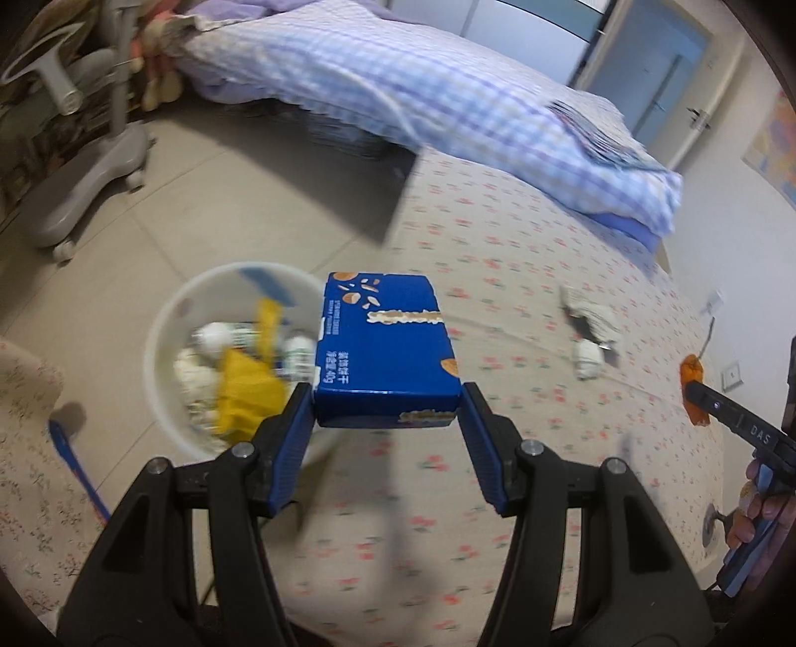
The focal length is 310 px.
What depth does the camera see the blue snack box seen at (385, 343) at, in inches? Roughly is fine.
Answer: 5in
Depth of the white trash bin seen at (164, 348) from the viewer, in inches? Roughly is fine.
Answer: 8in
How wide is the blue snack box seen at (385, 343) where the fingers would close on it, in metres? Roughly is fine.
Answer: 0.06m
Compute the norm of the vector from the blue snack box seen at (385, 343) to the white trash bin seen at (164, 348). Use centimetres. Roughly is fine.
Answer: 21cm
